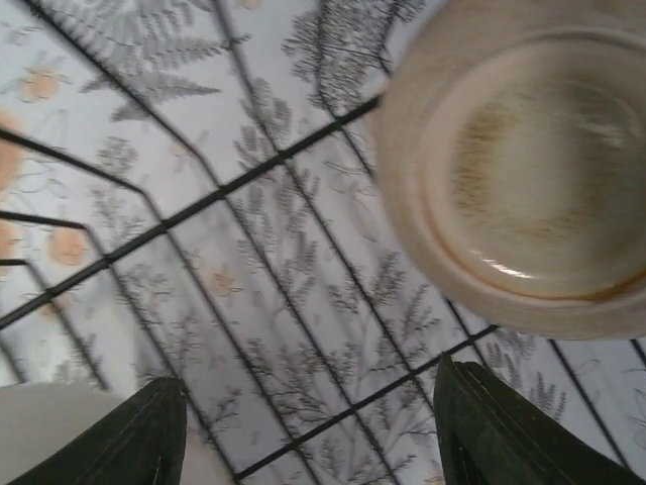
For the point at (363, 116) versus the point at (469, 83), the deeper object is the point at (363, 116).
In camera coordinates, the point at (377, 276) has a depth of 19.1 cm.
Measured from the camera, the point at (95, 196) is 18.7 cm away.
The camera's distance to the point at (396, 172) comes out to 10.3 cm.
The distance between the lens and the point at (596, 234) is 8.8 cm.
The z-distance from the camera to the point at (27, 92) is 18.7 cm.
The real-world distance between the point at (396, 172) and the point at (27, 92) is approximately 18.0 cm.
